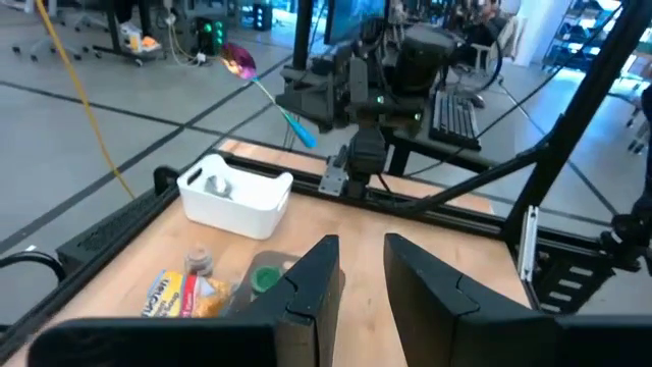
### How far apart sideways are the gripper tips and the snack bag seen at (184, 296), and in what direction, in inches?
About 8 inches left.

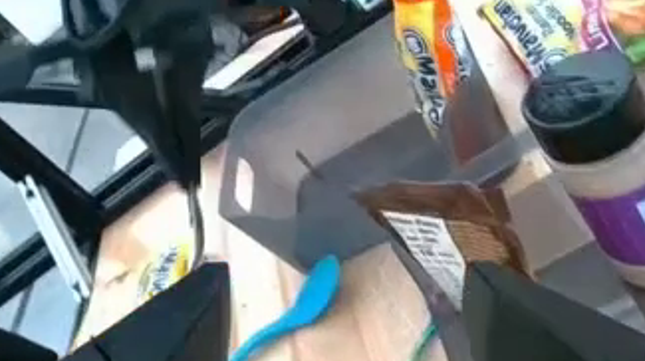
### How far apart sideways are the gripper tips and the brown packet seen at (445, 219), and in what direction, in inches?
About 2 inches right.

